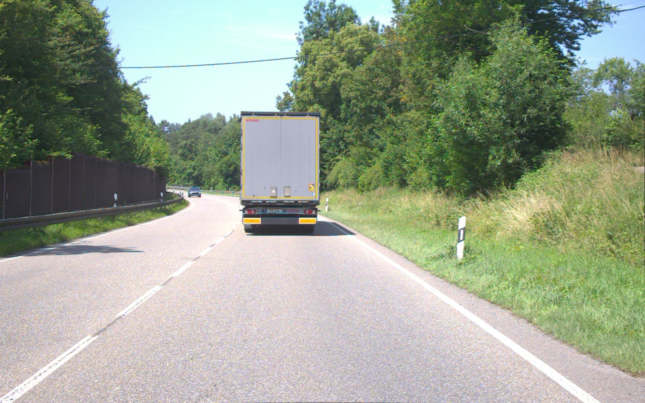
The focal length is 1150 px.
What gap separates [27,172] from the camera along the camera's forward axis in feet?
124

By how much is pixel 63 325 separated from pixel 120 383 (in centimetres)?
391

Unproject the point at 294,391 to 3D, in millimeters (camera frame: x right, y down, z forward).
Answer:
(-191, 1430, 8559)

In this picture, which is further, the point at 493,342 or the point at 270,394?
the point at 493,342

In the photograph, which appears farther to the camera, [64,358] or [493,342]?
[493,342]

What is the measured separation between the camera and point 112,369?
9569 mm

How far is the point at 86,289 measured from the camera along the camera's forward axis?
1698 cm

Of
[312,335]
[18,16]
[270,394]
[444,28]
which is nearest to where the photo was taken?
[270,394]

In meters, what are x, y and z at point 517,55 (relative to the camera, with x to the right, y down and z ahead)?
(7.13, -5.08, 41.52)

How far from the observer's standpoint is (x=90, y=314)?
45.0 ft

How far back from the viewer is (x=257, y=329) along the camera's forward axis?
12.2 metres

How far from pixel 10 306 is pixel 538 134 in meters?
31.8

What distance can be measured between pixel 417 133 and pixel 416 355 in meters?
61.7

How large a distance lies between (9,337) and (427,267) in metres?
11.6

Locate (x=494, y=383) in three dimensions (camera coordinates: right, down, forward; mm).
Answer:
(1368, 1453, 9044)

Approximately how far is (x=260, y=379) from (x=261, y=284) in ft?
29.2

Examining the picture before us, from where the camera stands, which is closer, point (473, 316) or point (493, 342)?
point (493, 342)

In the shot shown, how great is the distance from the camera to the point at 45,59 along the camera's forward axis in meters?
52.3

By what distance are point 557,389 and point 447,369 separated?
1.23 metres

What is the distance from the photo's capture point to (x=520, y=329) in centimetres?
1229

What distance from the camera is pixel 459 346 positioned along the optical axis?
10992 millimetres

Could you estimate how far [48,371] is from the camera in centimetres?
924

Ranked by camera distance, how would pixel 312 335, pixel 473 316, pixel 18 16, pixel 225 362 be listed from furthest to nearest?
pixel 18 16
pixel 473 316
pixel 312 335
pixel 225 362
